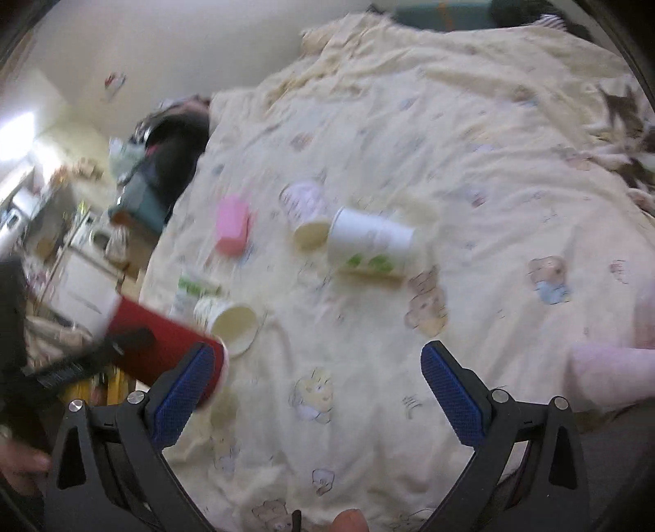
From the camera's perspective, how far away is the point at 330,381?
0.237m

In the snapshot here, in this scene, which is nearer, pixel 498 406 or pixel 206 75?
pixel 498 406

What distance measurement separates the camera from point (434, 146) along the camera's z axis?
1.055ft

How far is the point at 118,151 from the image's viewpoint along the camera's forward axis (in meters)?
0.865

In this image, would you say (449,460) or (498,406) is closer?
(498,406)

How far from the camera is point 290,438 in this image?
0.699ft

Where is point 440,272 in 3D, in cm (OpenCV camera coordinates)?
(12.7, 0.1, 23.9)

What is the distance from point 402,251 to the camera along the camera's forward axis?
0.235 meters

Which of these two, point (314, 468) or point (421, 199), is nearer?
point (314, 468)

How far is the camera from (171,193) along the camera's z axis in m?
0.705

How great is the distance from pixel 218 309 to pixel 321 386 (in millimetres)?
150

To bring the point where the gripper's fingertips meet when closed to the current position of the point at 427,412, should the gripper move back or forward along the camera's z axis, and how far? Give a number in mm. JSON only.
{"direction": "forward", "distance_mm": 44}

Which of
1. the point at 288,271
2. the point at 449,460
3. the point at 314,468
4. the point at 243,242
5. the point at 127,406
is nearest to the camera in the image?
the point at 127,406

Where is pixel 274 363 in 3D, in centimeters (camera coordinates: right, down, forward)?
(-5.0, 10.6, 27.6)

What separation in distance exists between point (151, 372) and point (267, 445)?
14.3 cm

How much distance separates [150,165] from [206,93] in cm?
96.2

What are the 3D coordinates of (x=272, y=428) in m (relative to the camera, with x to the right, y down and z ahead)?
(-0.048, 0.166, 0.228)

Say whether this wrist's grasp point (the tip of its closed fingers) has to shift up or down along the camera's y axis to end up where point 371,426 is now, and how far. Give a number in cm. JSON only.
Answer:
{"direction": "down", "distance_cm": 10.0}

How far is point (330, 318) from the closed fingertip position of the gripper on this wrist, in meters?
0.153

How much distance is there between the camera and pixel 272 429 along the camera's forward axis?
0.227 meters

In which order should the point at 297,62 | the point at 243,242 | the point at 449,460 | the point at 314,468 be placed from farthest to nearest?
the point at 297,62 → the point at 243,242 → the point at 314,468 → the point at 449,460

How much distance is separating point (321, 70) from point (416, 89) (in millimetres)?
675

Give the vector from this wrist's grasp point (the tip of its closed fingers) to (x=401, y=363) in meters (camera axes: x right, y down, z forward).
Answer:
(0.077, 0.048, 0.084)

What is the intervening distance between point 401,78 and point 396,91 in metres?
0.100

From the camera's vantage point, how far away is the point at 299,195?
33.0 cm

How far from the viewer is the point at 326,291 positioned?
304 mm

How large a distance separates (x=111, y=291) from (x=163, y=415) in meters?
0.164
